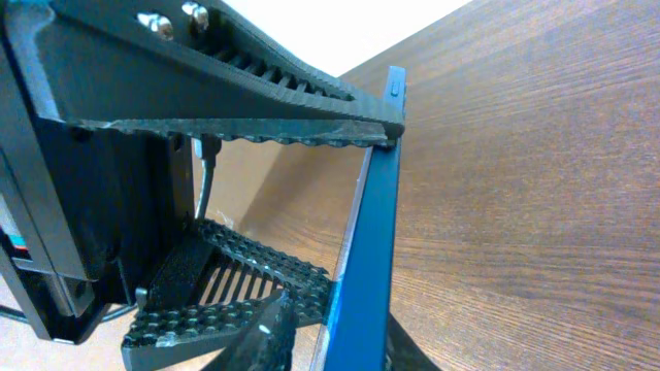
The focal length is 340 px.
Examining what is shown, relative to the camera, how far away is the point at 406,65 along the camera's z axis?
558 mm

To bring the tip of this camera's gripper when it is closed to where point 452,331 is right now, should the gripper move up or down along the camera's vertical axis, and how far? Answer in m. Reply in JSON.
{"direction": "down", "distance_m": 0.074}

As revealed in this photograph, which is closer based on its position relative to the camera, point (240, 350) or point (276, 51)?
point (240, 350)

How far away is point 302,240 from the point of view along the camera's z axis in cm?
50.5

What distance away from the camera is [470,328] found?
9.39 inches

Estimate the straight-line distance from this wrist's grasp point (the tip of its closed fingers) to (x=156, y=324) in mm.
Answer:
63

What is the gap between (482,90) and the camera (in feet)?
1.218

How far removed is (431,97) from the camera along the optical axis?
445 mm

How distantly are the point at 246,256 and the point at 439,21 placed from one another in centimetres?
55.2

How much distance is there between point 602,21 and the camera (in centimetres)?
29.5

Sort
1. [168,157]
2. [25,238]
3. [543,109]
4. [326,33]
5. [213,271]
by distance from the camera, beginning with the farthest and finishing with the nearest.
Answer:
[326,33] → [543,109] → [213,271] → [168,157] → [25,238]

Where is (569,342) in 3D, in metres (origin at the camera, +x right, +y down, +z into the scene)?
(0.139, 0.090, 0.190)

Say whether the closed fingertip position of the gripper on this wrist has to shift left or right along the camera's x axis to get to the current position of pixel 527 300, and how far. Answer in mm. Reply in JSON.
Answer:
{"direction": "right", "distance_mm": 132}

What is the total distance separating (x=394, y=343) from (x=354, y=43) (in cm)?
68.8

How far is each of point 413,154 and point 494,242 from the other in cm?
17.1

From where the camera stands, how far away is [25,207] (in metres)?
0.077

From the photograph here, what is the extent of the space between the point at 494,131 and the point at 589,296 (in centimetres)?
17.5

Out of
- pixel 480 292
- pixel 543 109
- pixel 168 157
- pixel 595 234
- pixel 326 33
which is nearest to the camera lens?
pixel 168 157

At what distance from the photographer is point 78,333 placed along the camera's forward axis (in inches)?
4.36

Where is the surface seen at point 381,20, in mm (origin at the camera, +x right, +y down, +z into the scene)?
(97, -296, 599)

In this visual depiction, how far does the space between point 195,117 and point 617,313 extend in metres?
0.232

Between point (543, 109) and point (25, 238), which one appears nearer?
point (25, 238)

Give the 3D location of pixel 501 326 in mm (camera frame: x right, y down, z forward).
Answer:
(117, 95, 223)

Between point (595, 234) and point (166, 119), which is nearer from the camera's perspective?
point (166, 119)

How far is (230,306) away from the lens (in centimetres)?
12.4

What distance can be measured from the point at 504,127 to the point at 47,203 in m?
0.340

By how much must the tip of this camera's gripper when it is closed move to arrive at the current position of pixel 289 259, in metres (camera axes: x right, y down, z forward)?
(-0.016, -0.002, 0.052)
